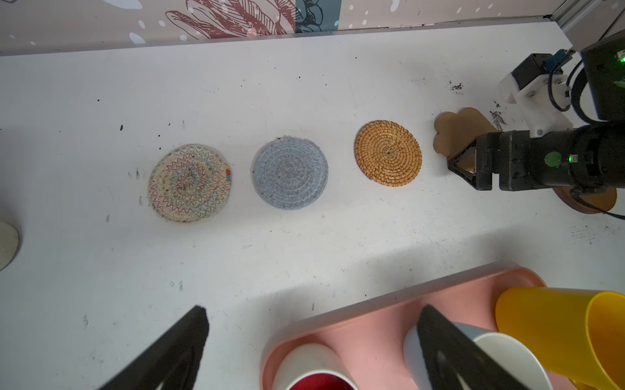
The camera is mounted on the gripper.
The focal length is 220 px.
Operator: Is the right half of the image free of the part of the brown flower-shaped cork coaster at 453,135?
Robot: no
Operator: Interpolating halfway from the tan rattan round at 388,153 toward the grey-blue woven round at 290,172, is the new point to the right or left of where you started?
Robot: left
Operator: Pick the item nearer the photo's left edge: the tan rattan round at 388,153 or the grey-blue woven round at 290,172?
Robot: the grey-blue woven round
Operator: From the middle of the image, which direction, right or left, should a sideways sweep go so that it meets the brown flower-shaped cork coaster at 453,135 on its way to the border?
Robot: right
